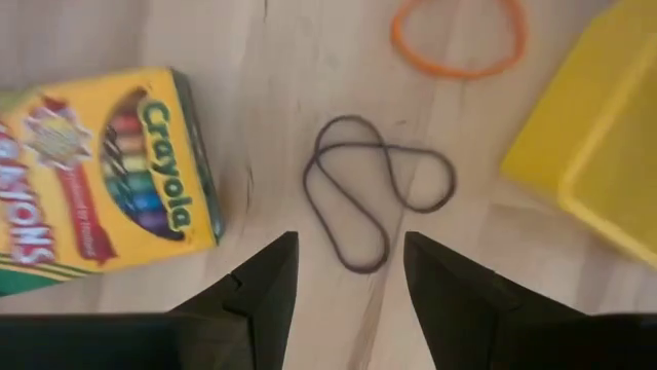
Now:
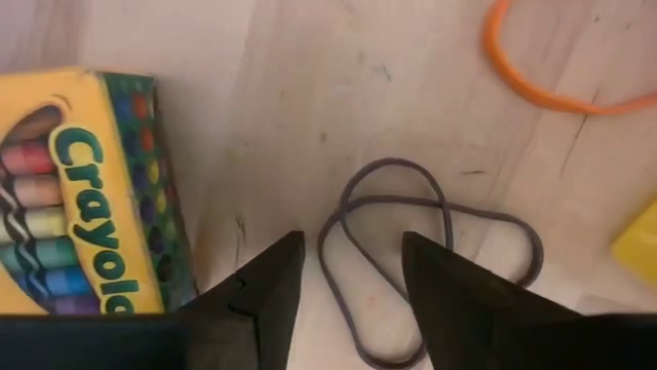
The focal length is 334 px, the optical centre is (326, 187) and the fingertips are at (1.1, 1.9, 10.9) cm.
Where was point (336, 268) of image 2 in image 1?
[317, 197]
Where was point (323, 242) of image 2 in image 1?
[306, 176]
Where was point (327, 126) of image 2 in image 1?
[301, 98]
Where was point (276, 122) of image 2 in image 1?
[267, 97]
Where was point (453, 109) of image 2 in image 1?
[380, 82]
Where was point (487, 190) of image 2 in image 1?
[412, 134]
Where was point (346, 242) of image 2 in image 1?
[322, 176]
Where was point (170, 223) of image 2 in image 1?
[205, 165]
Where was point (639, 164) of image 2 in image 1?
[506, 108]
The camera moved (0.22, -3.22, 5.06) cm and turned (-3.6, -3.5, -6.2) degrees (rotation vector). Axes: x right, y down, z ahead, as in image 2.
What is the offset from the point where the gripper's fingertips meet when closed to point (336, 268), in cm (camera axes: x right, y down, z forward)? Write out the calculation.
Match in image 1: (317, 197)
Lens distortion: small
With the camera's turn undone = (317, 197) rotated by (3.6, 3.5, 6.2) degrees = (337, 176)
Parallax in y = 176 − 268 = -92 px
Pixels from centre = 176 − 187 = -11 px
Depth = (focal length × move down − pixels from centre × move ahead) / parallax = (334 × (-3.22) − (-11) × 5.06) / (-92) = (-1075.48 − (-55.66)) / (-92) = -1019.82 / (-92) = 11.1 cm
Right of the camera = (x − centre x) × depth / focal length = (336 − 326) × 11.1 / 334 = 0.3 cm
Down from the camera = (y − centre y) × depth / focal length = (268 − 187) × 11.1 / 334 = 2.7 cm
Offset = (right, down, depth) − fingertips = (0.3, 2.7, 11.1) − (1.1, 1.9, 10.9) = (-0.8, 0.8, 0.2) cm
Between the fingers? yes
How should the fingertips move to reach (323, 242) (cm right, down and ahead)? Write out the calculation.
Match in image 1: (306, 176)
Lens distortion: small
With the camera's turn undone = (306, 176) rotated by (3.6, 3.5, 6.2) degrees = (329, 154)
Parallax in y = 154 − 242 = -88 px
Pixels from centre = 154 − 187 = -33 px
Depth = (focal length × move down − pixels from centre × move ahead) / parallax = (334 × (-3.22) − (-33) × 5.06) / (-88) = (-1075.48 − (-166.98)) / (-88) = -908.5 / (-88) = 10.3 cm
Right of the camera = (x − centre x) × depth / focal length = (323 − 326) × 10.3 / 334 = -0.1 cm
Down from the camera = (y − centre y) × depth / focal length = (242 − 187) × 10.3 / 334 = 1.7 cm
Offset = (right, down, depth) − fingertips = (-0.1, 1.7, 10.3) − (1.1, 1.9, 10.9) = (-1.2, -0.2, -0.6) cm
Between the fingers? yes
